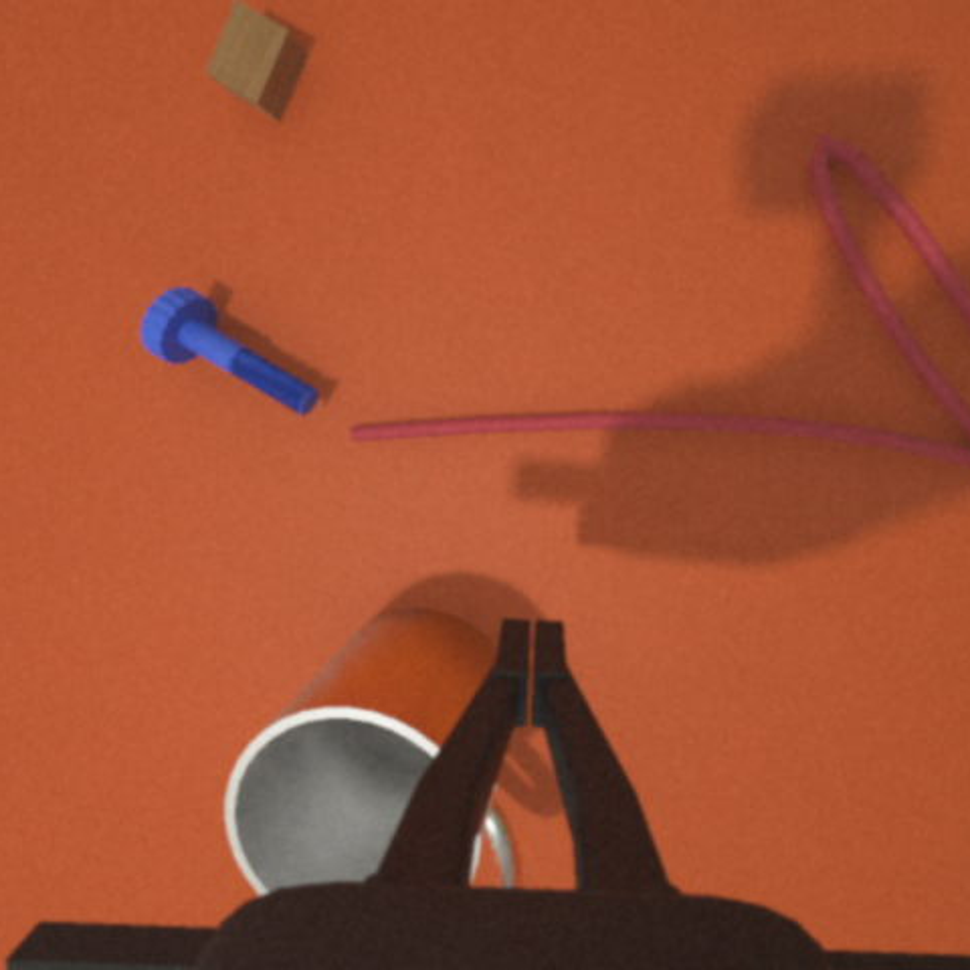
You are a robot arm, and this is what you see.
To line up on the mug, the camera view shows the gripper should go down.
The approach-axis offset between the TCP and pixel (467, 399) is 81 millimeters.
The up/down move of the end effector in its own frame that lines it up with the block is 179 millimeters up.
Distance from the fingertips to the bolt: 171 millimeters.
Measured sideways from the fingers, the position of the mug is 74 millimeters to the left.
